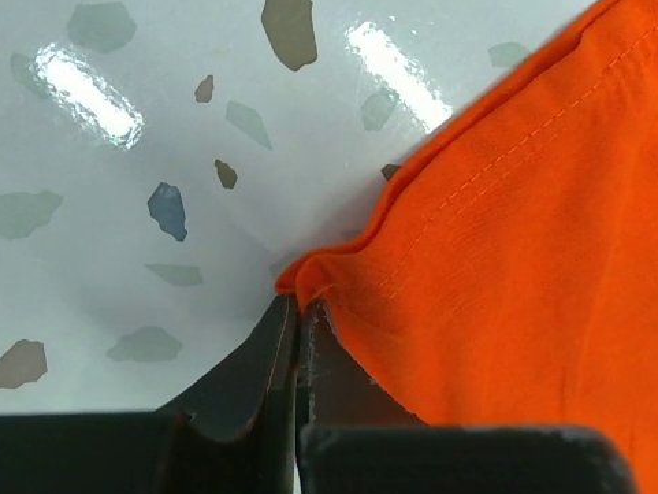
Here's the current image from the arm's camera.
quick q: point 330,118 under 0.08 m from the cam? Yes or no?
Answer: No
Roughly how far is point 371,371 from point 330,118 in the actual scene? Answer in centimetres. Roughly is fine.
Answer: About 8 cm apart.
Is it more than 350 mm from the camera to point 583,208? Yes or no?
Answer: No
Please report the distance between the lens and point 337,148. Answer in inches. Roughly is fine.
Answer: Looks like 5 in.
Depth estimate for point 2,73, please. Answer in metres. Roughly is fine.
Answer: It's about 0.12 m away.
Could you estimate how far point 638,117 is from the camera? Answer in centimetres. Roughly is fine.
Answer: The depth is 14 cm.
